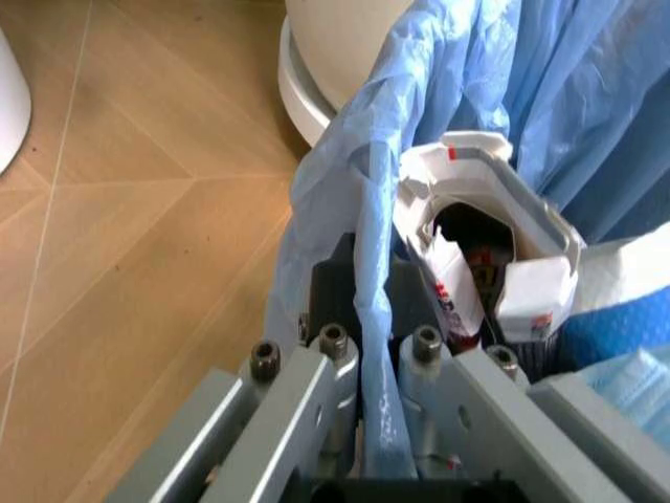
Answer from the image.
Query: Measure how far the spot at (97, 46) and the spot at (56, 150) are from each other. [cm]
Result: 20.3
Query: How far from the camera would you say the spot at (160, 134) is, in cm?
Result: 57.2
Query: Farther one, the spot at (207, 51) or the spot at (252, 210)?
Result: spot at (207, 51)
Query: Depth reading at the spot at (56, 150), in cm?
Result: 52.4
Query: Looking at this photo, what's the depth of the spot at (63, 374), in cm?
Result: 39.9
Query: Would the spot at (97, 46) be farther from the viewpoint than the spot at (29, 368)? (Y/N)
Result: Y
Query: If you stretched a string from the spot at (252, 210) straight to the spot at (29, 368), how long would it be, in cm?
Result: 31.1
